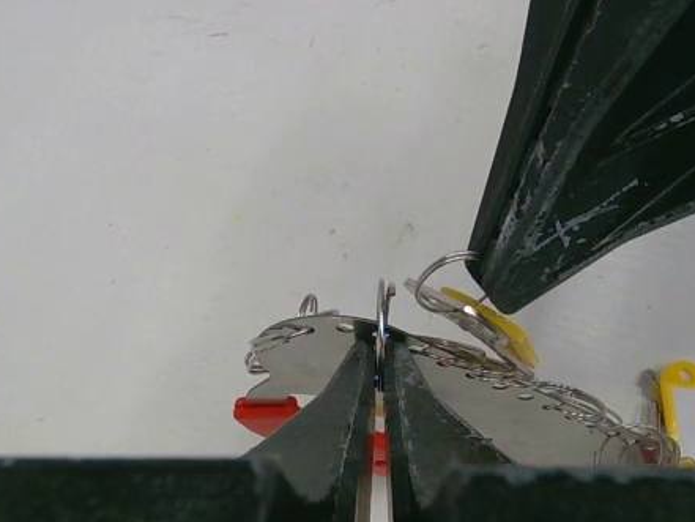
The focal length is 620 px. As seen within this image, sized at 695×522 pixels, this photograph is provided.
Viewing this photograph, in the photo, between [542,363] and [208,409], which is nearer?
[542,363]

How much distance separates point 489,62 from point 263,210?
15.2cm

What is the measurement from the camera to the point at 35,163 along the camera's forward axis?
399 millimetres

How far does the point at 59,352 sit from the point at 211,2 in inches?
10.17

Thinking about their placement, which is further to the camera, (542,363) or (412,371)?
(542,363)

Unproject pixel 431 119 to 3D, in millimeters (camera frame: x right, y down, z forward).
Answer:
(46, -77, 339)

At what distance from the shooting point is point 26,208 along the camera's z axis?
1.252ft

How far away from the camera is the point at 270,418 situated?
182mm

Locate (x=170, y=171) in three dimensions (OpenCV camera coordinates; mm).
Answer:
(-102, -52, 368)

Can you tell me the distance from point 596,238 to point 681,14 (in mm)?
42

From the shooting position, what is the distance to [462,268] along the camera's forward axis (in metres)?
0.290

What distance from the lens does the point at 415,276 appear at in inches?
11.59

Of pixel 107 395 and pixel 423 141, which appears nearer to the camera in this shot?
pixel 107 395

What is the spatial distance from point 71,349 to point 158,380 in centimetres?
5.7

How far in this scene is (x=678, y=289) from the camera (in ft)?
0.852

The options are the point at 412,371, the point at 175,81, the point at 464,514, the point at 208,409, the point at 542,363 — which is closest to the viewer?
the point at 464,514

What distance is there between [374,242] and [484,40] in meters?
0.144

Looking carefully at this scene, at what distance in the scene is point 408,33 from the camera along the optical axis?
0.375 metres

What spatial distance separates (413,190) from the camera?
0.319 meters

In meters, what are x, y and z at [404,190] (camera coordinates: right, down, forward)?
(0.030, -0.037, 0.320)

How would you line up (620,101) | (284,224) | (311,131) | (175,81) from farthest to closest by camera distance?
(175,81), (311,131), (284,224), (620,101)

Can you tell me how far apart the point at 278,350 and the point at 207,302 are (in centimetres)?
17.0

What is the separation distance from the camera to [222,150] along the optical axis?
0.366m
